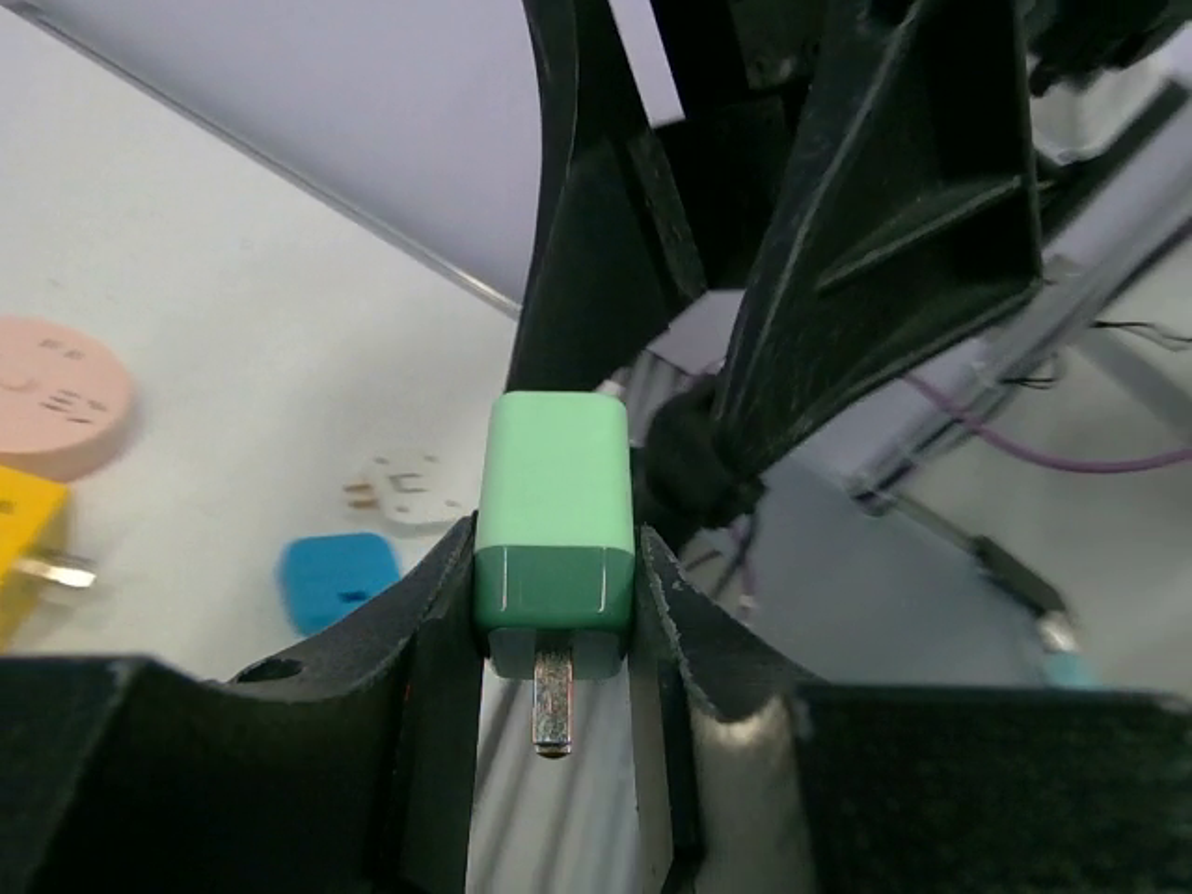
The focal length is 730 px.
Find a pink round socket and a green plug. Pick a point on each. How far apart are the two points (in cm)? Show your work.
Pink round socket: at (64, 386), depth ≈ 38.5 cm
Green plug: at (552, 613), depth ≈ 9.6 cm
Offset in the image plane ≈ 28.3 cm
Depth offset = 38.5 − 9.6 = 28.9 cm
Total distance = √(offset in the image plane² + depth offset²) = √(28.3² + 28.9²) = 40.4 cm
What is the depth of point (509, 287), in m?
0.786
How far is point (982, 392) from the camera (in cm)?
71.2
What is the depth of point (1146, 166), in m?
0.603
